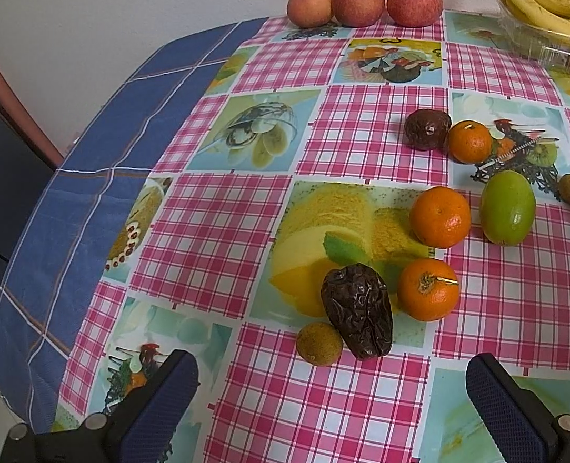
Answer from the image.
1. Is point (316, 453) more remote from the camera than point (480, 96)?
Nope.
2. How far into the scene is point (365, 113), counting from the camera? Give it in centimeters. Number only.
27.6
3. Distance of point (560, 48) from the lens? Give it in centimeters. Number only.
21.7
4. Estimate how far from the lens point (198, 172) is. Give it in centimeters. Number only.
30.2
